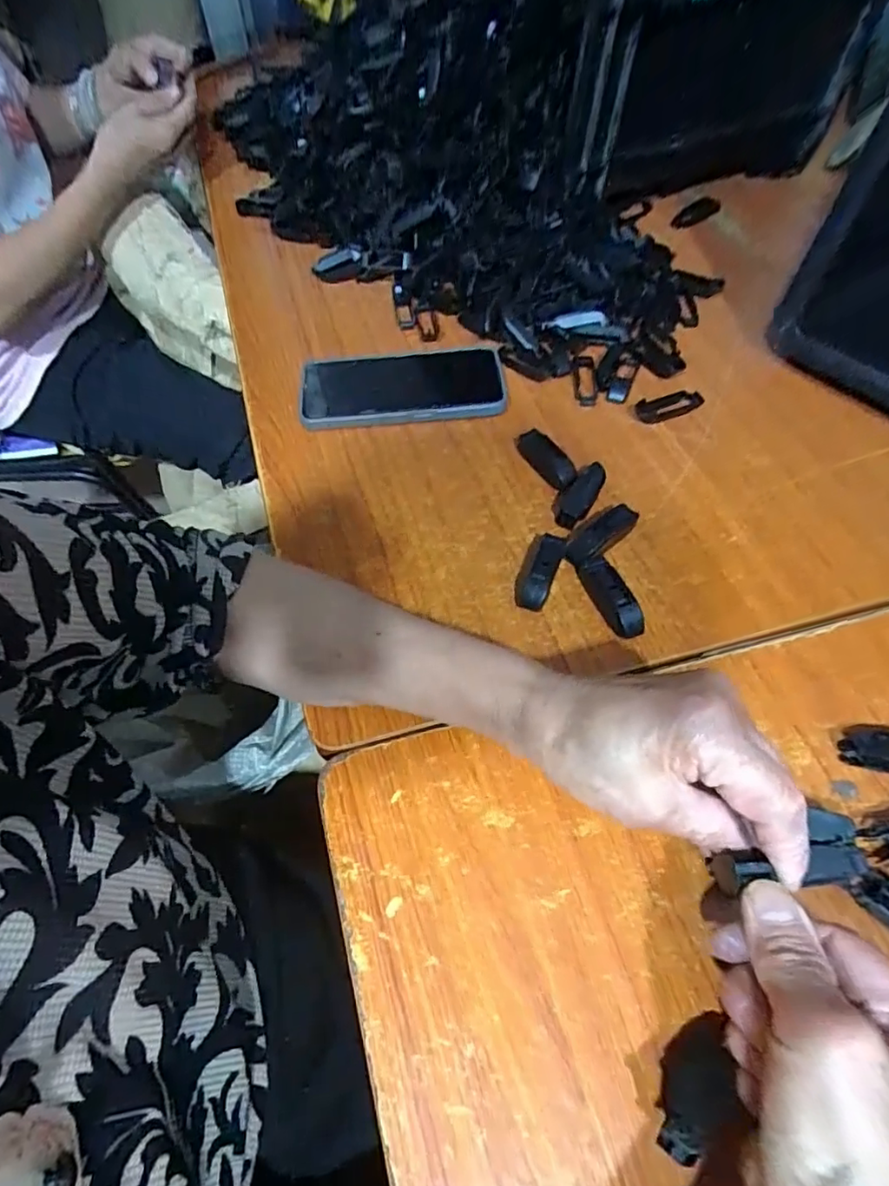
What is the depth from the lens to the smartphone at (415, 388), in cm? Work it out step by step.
Edge pixels: (300, 397), (504, 381)
Real span across the line of sight ≈ 16.6 cm
Span in pixels = √((504 − 300)² + (397 − 381)²) = 205 px
Focal length ≈ 570 px
Distance from the camera = focal length × real span / span in pixels = 570 × 16.6 / 205 = 46.2 cm
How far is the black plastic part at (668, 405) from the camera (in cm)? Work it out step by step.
Edge pixels: (634, 415), (703, 398)
Real span across the line of sight ≈ 5.5 cm
Span in pixels = √((703 − 634)² + (415 − 398)²) = 71 px
Distance from the camera = focal length × real span / span in pixels = 570 × 5.5 / 71 = 44.2 cm
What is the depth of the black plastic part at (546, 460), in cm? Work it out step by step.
Edge pixels: (521, 433), (570, 485)
Real span across the line of sight ≈ 5.2 cm
Span in pixels = √((570 − 521)² + (485 − 433)²) = 71 px
Distance from the camera = focal length × real span / span in pixels = 570 × 5.2 / 71 = 41.7 cm
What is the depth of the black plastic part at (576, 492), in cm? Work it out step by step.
Edge pixels: (604, 468), (555, 523)
Real span across the line of sight ≈ 5.1 cm
Span in pixels = √((604 − 555)² + (523 − 468)²) = 74 px
Distance from the camera = focal length × real span / span in pixels = 570 × 5.1 / 74 = 39.3 cm
